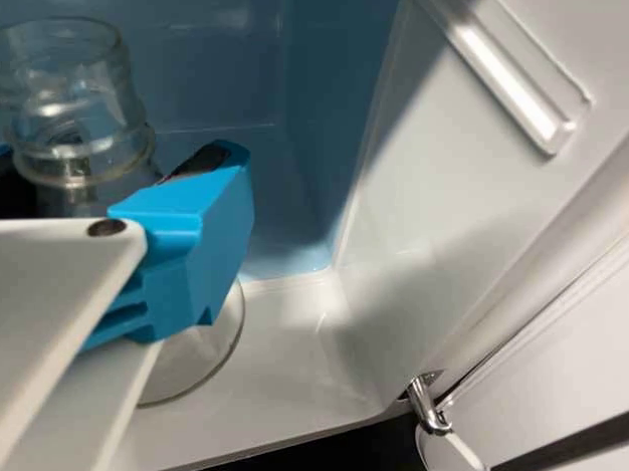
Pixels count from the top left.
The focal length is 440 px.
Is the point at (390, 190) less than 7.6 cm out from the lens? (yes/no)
No.
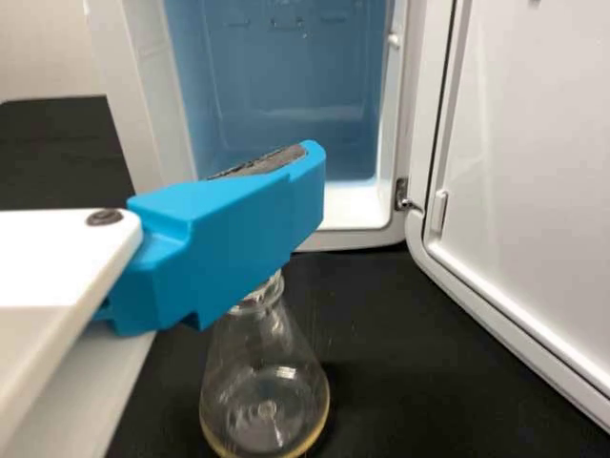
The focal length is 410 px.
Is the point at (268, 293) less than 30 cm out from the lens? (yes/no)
Yes.
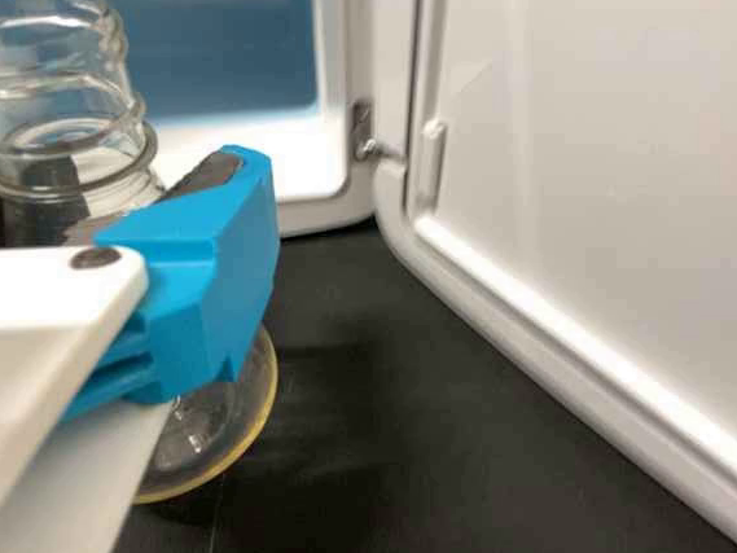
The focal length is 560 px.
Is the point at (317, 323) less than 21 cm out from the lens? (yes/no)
No.
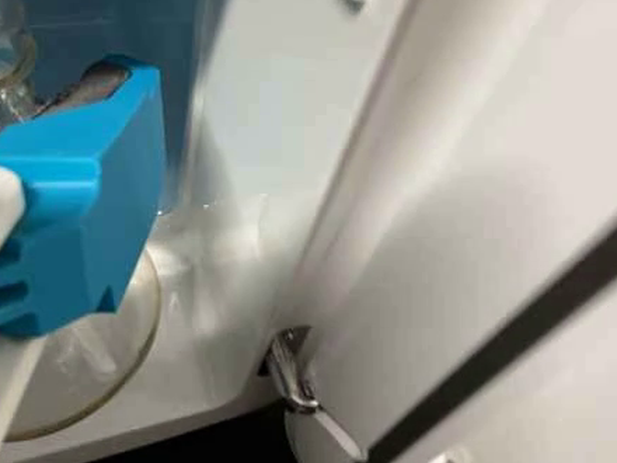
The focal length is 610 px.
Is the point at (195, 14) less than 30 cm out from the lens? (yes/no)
Yes.
